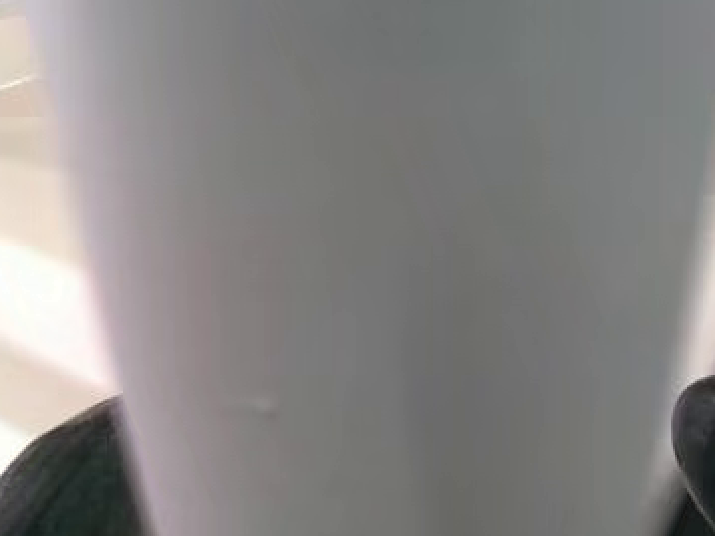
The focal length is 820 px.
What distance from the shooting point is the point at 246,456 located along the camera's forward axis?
0.07 metres

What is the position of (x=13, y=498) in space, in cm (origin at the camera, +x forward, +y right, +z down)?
(6.8, -2.9, 1.9)

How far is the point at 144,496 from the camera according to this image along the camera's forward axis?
69 millimetres

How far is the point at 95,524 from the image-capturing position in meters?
0.07

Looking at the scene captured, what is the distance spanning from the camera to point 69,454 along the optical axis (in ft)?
0.23

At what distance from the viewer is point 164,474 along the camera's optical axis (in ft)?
0.23

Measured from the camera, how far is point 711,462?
0.09 meters

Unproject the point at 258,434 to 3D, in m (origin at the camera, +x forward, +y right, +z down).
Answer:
(0.065, -0.008, 0.013)

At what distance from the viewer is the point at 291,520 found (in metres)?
0.07

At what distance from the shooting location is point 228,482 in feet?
0.22

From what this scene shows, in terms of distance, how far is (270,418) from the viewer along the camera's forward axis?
64 mm
